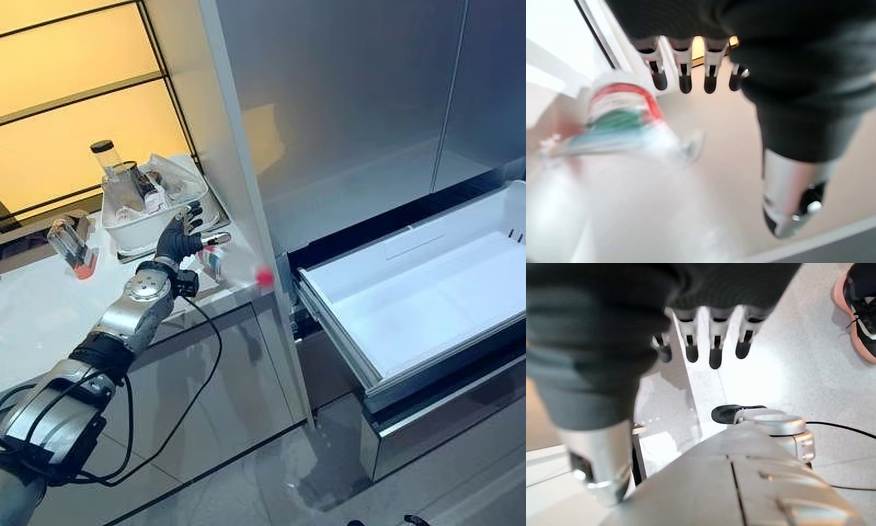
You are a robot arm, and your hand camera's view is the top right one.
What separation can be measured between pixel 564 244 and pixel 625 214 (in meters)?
0.051

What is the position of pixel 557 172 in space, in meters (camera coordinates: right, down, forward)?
(-0.125, 0.027, 0.146)

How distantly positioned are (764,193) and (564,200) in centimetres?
16.2

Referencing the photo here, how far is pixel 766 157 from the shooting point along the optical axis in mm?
77

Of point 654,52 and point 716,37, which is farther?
point 654,52

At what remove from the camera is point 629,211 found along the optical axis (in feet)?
0.581

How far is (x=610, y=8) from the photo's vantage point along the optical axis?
0.234ft

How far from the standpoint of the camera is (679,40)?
0.080m

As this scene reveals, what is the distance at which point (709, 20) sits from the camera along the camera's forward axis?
0.206 ft

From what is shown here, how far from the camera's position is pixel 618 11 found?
0.071 m

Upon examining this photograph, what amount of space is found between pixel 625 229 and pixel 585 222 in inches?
1.41

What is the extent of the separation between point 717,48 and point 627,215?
0.578ft

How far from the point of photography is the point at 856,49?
44mm

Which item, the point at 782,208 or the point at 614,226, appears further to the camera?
the point at 614,226

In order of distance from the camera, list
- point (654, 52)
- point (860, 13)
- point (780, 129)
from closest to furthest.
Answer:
point (860, 13) < point (780, 129) < point (654, 52)

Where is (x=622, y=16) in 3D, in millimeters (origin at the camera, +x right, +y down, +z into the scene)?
(-35, -53, 73)

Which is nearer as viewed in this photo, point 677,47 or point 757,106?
point 757,106

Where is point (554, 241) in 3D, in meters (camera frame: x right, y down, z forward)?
(-0.112, 0.075, 0.127)

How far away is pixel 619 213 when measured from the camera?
17.3 cm

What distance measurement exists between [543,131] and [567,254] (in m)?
0.104

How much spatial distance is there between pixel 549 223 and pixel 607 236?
4.9 centimetres

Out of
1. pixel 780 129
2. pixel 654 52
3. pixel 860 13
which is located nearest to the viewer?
pixel 860 13

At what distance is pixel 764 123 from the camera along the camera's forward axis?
6.6cm
